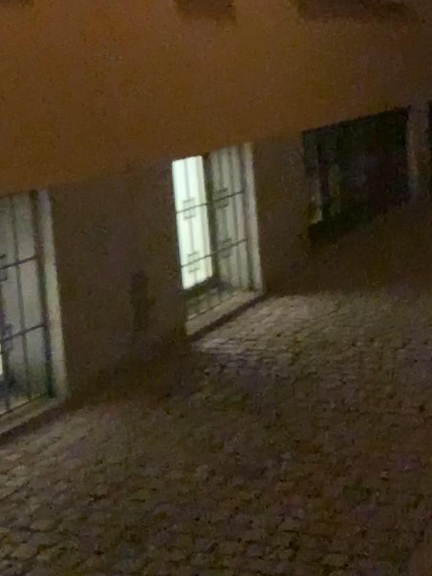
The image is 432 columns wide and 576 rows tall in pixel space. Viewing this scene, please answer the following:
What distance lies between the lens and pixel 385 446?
4588 mm

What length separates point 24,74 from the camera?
196 inches

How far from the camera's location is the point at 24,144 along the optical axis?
5.01m

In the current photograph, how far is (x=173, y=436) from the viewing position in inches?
195
